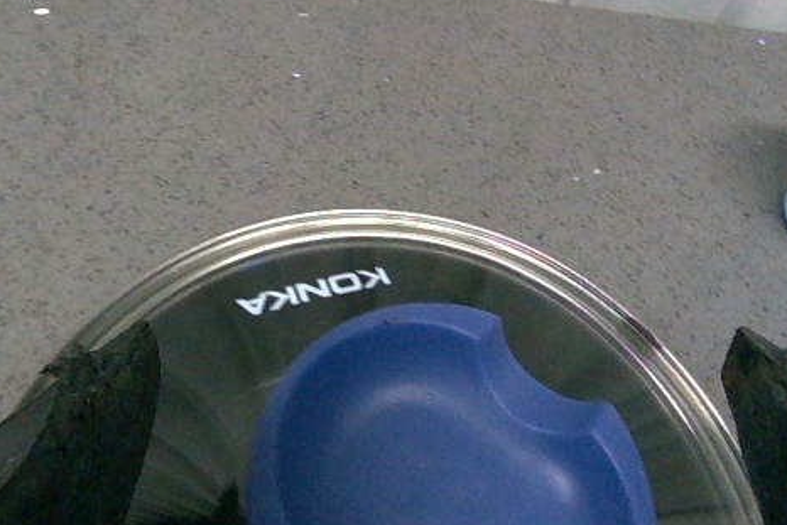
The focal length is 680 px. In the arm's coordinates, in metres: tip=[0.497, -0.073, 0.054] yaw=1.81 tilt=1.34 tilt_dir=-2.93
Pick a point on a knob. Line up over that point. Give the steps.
Knob: pixel (450, 478)
Spot straight below the gripper: (436, 362)
Error right in the picture ≈ 0.003 m
Error up in the picture ≈ -0.015 m
Picture right, in the arm's axes = (cos(yaw), sin(yaw)) = (cos(1.81), sin(1.81)) = (-0.237, 0.972)
Picture up, in the arm's axes = (-sin(yaw), cos(yaw)) = (-0.972, -0.237)
Move = error right · picture right + error up · picture up = 0.003 · (-0.237, 0.972) + (-0.015) · (-0.972, -0.237) = (0.014, 0.006) m
New position = tip + move = (0.497, -0.073) + (0.014, 0.006) = (0.511, -0.067) m
Distance to move = √(0.014² + 0.006²) = 0.015 m
Lined up already (within 0.02 m)? 0.015 < 0.02, so yes
